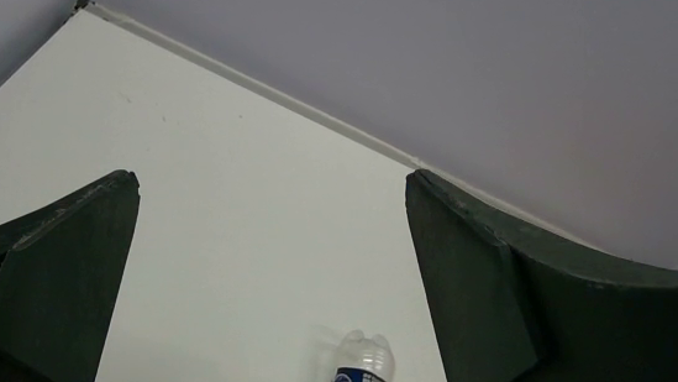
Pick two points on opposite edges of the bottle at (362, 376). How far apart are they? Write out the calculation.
Actual size ≈ 5.4 cm
Edge pixels: (336, 372), (391, 381)
Size in pixels = sqrt((391 - 336)^2 + (381 - 372)^2) = 56 px
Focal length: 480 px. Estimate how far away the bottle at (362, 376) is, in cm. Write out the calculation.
Depth = focal length * actual size / size in pixels = 480 * 5.4 / 56 = 46.3 cm
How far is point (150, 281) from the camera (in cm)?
47.8
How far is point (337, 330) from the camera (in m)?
0.538
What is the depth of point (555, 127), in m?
0.768
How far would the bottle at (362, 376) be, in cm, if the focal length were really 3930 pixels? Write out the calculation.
Depth = focal length * actual size / size in pixels = 3930 * 5.4 / 56 = 379.0 cm
